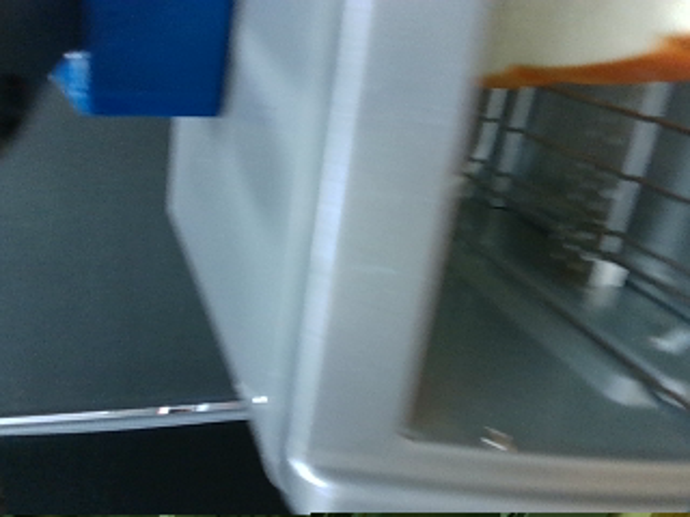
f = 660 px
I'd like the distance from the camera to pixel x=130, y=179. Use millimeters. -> 528 mm
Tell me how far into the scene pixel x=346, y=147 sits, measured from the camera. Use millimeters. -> 125 mm
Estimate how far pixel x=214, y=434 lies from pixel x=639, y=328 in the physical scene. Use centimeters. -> 62.0 cm
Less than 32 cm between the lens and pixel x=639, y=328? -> Yep
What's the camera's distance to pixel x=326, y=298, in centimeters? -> 13.4 cm
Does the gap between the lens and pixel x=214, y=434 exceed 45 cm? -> Yep
